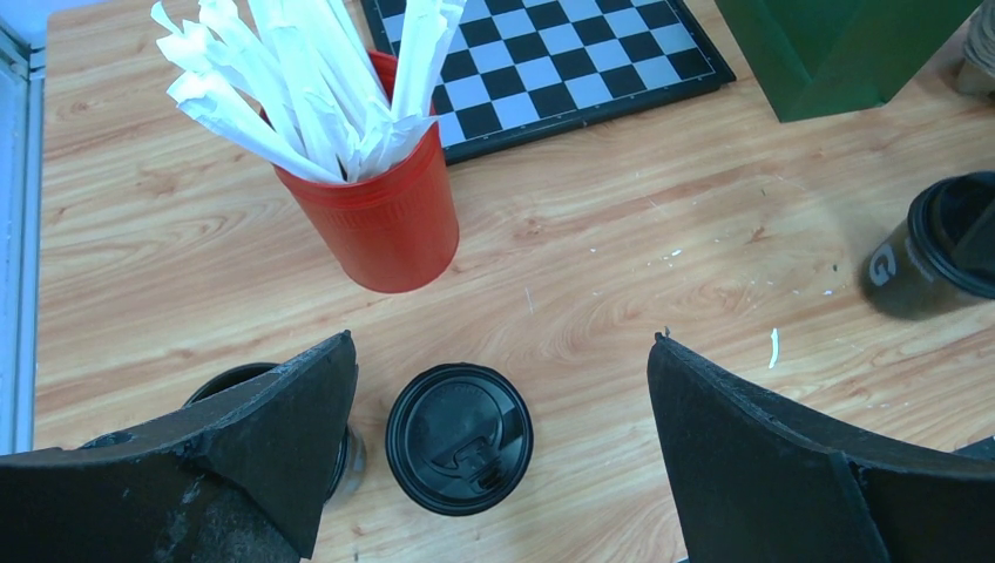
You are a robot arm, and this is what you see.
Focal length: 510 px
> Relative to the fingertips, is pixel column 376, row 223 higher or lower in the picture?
higher
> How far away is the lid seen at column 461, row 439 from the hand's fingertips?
19.1 cm
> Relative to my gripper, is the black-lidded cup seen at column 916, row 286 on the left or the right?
right
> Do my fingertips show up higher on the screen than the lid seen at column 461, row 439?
yes
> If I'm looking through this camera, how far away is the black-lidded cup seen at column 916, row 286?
35.3 cm
